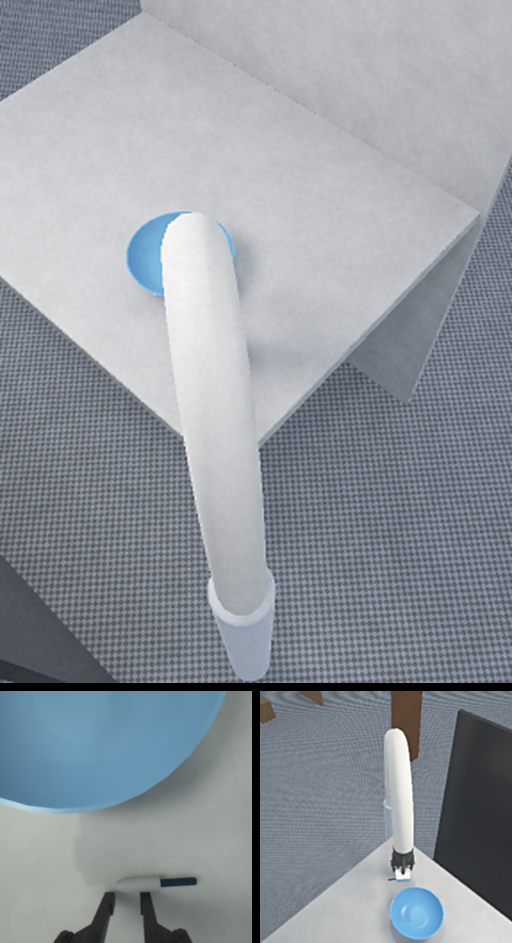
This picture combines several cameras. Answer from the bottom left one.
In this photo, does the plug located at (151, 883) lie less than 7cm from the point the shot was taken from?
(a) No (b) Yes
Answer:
a
